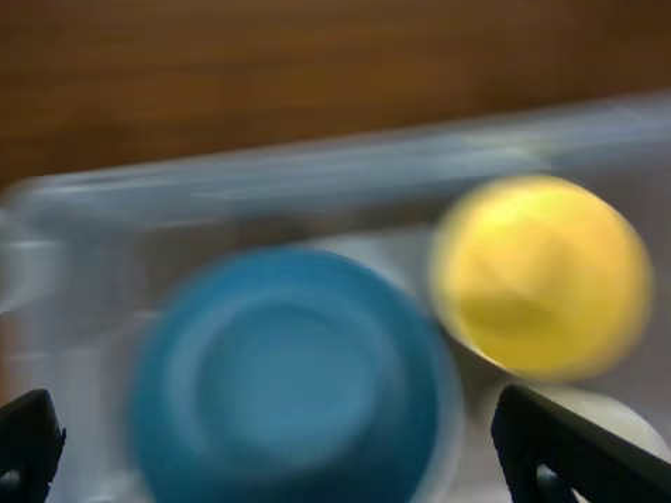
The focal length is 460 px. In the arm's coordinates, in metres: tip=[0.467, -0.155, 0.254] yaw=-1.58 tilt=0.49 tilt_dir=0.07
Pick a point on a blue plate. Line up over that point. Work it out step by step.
Blue plate: at (298, 385)
Going straight down, the gripper lands at: (292, 309)
Offset right in the image ~ 0.005 m
Offset up in the image ~ -0.055 m
Image right, in the arm's axes = (cos(yaw), sin(yaw)) = (cos(-1.58), sin(-1.58)) = (-0.009, -1.000)
Image up, in the arm's axes = (-sin(yaw), cos(yaw)) = (1.000, -0.009)
Move = offset right * image right + offset up * image up = 0.005 * (-0.009, -1.000) + (-0.055) * (1.000, -0.009) = (-0.055, -0.005) m
Target = tip + move = (0.467, -0.155) + (-0.055, -0.005) = (0.412, -0.160) m
Distance to move = sqrt((-0.055)**2 + (-0.005)**2) = 0.055 m
Lined up already (within 0.02 m)? 0.055 >= 0.02, so no
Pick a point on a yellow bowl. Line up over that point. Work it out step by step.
Yellow bowl: at (539, 269)
Going straight down, the gripper lands at: (292, 309)
Offset right in the image ~ 0.173 m
Offset up in the image ~ 0.031 m
Image right, in the arm's axes = (cos(yaw), sin(yaw)) = (cos(-1.58), sin(-1.58)) = (-0.009, -1.000)
Image up, in the arm's axes = (-sin(yaw), cos(yaw)) = (1.000, -0.009)
Move = offset right * image right + offset up * image up = 0.173 * (-0.009, -1.000) + 0.031 * (1.000, -0.009) = (0.029, -0.173) m
Target = tip + move = (0.467, -0.155) + (0.029, -0.173) = (0.496, -0.328) m
Distance to move = sqrt(0.029**2 + (-0.173)**2) = 0.175 m
Lined up already (within 0.02 m)? 0.175 >= 0.02, so no
